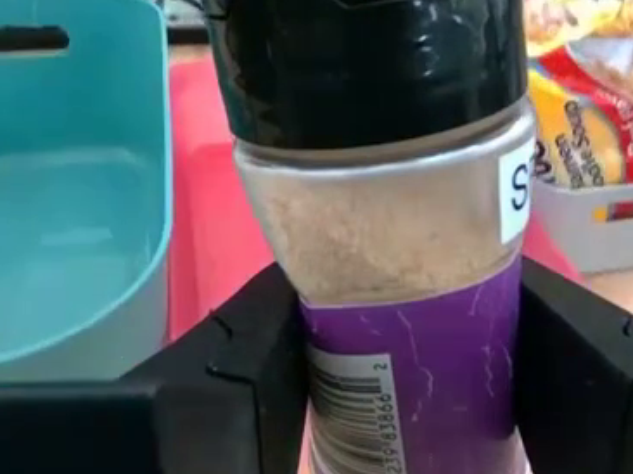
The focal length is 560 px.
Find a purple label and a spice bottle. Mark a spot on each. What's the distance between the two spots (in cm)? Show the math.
Purple label: at (414, 419), depth ~ 7.6 cm
Spice bottle: at (370, 63), depth ~ 6.0 cm
Difference across the image ~ 4.6 cm
Depth difference = 7.6 - 6.0 = 1.6 cm
Straight-line distance = sqrt(difference across the image**2 + depth difference**2) = sqrt(4.6**2 + 1.6**2) = 4.9 cm
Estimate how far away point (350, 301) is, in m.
0.07
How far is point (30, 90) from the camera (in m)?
0.38
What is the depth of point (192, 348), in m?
0.07
